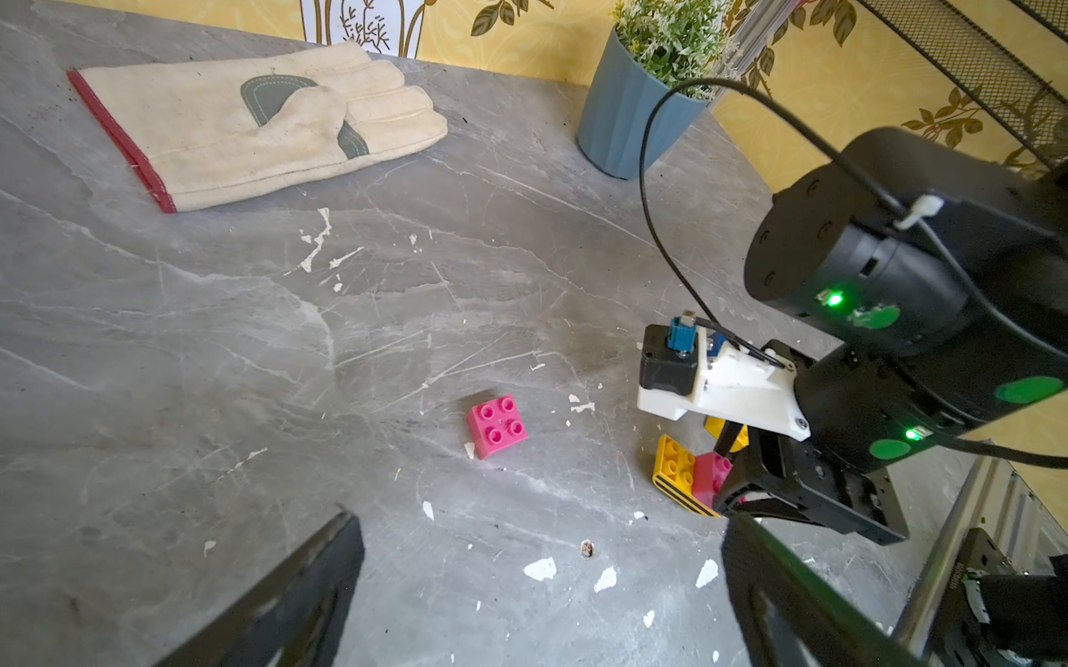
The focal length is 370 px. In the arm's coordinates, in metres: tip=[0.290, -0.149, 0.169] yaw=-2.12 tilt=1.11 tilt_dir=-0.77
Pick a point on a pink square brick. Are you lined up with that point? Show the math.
Pink square brick: at (495, 420)
Where the gripper would land if lowered straight down: (430, 567)
Offset right in the image ≈ 0.027 m
Offset up in the image ≈ 0.079 m
Image right, in the arm's axes = (cos(yaw), sin(yaw)) = (cos(-2.12), sin(-2.12)) = (-0.522, -0.853)
Image up, in the arm's axes = (-sin(yaw), cos(yaw)) = (0.853, -0.522)
Move = offset right × image right + offset up × image up = 0.027 × (-0.522, -0.853) + 0.079 × (0.853, -0.522) = (0.053, -0.064) m
Goal = tip + move = (0.290, -0.149) + (0.053, -0.064) = (0.343, -0.213) m
Distance to move = √(0.053² + (-0.064)²) = 0.083 m
Lined up (within 0.02 m)? 0.083 ≥ 0.02, so no
